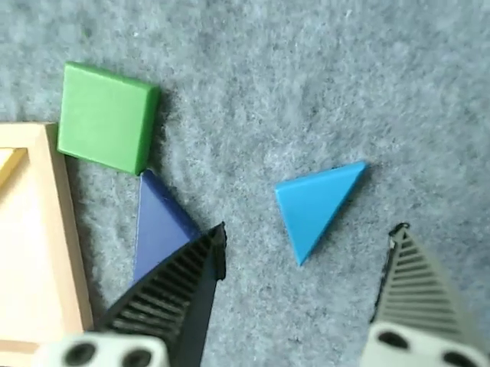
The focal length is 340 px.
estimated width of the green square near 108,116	1.4 inches.
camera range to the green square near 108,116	5.0 inches.
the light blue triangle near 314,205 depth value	5.0 inches.
